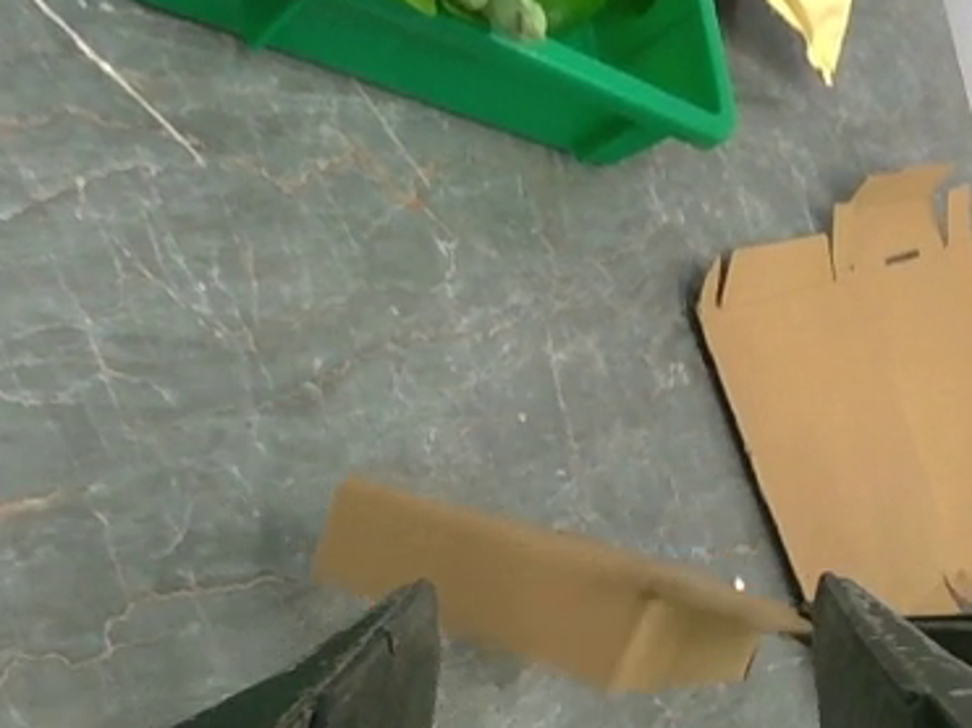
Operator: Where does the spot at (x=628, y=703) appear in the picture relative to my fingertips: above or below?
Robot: below
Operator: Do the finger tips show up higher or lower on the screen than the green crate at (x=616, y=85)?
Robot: lower
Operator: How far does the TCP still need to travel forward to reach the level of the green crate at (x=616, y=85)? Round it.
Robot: 27 cm
